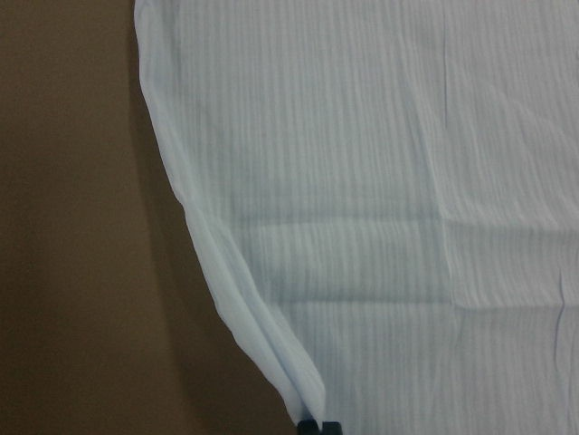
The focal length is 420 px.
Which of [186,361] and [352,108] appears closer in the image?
[186,361]

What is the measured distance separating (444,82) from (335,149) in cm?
7.6

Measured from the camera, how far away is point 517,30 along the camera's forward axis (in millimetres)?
248

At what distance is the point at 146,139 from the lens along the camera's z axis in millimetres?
212

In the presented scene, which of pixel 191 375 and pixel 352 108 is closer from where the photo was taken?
pixel 191 375

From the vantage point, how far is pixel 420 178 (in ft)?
0.721

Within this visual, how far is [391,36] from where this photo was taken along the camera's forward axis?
23.8 cm

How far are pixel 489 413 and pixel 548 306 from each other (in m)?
0.061

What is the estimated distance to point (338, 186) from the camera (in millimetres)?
214

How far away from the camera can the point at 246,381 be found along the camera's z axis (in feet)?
0.624

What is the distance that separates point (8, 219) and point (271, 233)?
4.86 inches

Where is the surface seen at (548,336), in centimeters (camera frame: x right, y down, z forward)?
(12.8, 5.8, 20.8)

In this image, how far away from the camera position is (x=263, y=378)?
7.53 inches

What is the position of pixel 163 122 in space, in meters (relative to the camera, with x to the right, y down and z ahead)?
(-0.064, -0.049, 0.213)

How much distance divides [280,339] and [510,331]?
0.115 m

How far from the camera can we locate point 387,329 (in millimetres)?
201

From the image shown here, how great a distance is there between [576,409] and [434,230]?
0.108 metres

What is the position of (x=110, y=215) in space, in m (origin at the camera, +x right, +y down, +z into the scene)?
(-0.086, -0.002, 0.202)

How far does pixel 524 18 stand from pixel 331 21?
0.388 feet

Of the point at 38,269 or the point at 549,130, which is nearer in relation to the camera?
the point at 38,269

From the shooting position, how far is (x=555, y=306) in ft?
0.694
